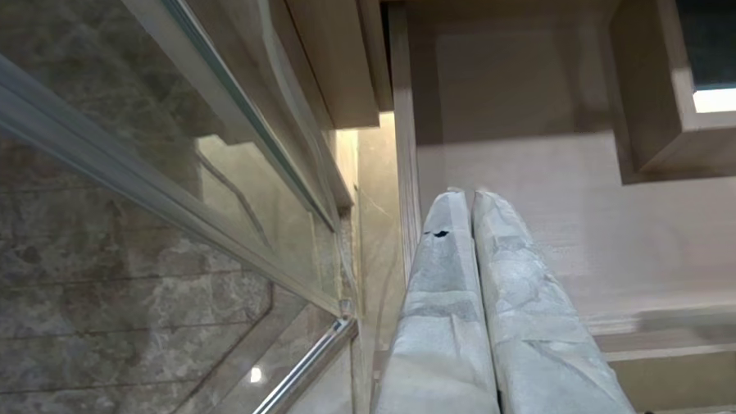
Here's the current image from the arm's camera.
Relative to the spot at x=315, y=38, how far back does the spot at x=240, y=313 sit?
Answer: 29.5 centimeters farther.
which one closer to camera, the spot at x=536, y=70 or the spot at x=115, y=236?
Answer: Going with the spot at x=536, y=70.
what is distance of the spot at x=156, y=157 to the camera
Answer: I'd estimate 29.5 centimeters.
